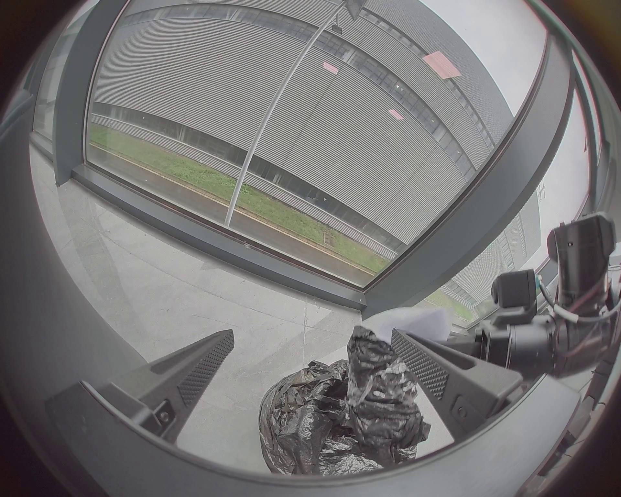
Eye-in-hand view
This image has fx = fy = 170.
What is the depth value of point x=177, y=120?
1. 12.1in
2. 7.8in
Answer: 1
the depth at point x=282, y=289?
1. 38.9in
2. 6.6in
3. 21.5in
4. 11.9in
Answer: 3
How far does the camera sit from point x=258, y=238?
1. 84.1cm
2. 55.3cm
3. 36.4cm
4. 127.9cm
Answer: 2
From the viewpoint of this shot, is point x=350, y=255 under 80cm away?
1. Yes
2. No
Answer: 1
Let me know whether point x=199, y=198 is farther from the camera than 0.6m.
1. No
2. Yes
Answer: 1
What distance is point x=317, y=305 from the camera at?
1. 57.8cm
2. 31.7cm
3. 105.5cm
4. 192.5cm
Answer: 1
